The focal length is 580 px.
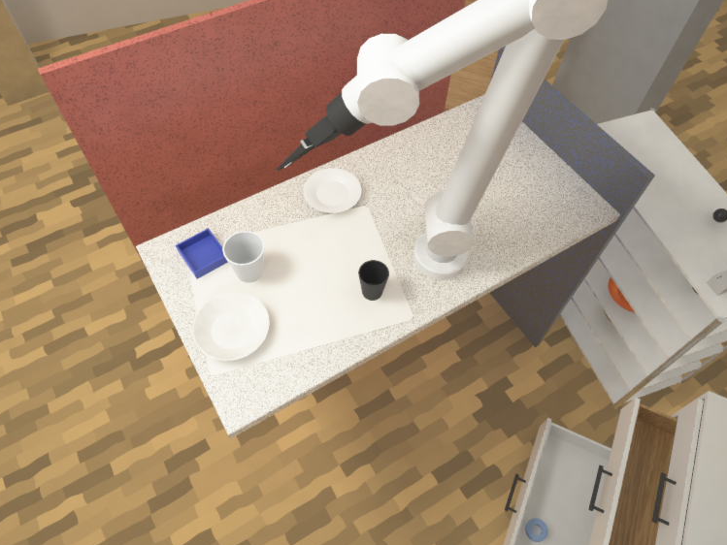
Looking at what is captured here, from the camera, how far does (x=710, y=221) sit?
163.0 cm

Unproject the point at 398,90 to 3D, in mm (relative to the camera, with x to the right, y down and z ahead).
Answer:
(54, -283, 894)

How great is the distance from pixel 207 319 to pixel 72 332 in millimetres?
1133

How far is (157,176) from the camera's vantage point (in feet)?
4.989

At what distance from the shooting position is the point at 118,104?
4.257 feet

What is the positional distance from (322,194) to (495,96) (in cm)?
62.8

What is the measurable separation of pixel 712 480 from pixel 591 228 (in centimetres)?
63.6

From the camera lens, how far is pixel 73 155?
2.580 m

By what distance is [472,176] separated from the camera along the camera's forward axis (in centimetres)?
108.6

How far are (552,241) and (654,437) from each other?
656 millimetres

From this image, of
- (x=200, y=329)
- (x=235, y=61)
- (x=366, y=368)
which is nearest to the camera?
(x=200, y=329)

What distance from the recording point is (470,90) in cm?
220.4

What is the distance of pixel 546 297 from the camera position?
1.932 m

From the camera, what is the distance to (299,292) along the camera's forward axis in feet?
4.349

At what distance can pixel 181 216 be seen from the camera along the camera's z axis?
1687mm

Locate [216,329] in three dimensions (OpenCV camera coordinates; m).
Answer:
(-0.322, 0.125, 1.266)

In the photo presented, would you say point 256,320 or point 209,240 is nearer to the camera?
point 256,320

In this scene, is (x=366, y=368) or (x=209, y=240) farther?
(x=366, y=368)

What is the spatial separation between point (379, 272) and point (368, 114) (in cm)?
45.1

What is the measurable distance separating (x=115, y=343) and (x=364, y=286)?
49.66 inches

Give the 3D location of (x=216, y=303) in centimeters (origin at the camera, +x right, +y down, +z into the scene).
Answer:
(-32.7, 6.8, 128.4)

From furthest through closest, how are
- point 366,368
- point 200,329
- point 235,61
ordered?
point 366,368
point 235,61
point 200,329
